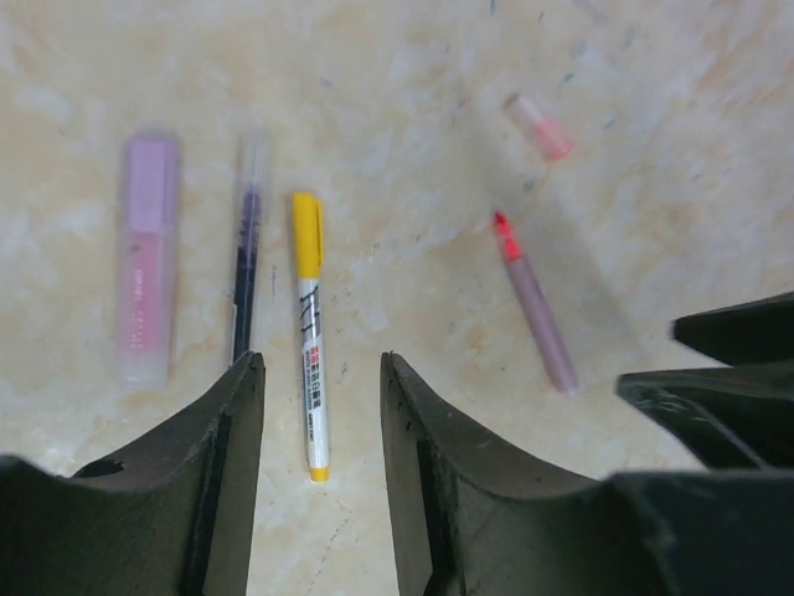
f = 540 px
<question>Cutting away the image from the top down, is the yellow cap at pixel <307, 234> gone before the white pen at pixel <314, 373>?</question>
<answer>yes</answer>
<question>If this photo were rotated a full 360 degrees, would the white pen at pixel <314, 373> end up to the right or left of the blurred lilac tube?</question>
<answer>right</answer>
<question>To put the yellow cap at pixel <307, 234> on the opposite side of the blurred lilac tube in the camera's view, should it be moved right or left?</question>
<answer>left</answer>
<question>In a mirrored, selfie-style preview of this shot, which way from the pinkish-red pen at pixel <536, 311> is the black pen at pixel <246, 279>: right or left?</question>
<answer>right</answer>
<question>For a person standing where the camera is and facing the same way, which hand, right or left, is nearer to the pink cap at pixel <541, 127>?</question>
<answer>right</answer>
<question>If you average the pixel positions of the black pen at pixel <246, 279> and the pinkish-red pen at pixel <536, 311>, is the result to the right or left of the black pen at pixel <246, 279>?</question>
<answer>right</answer>
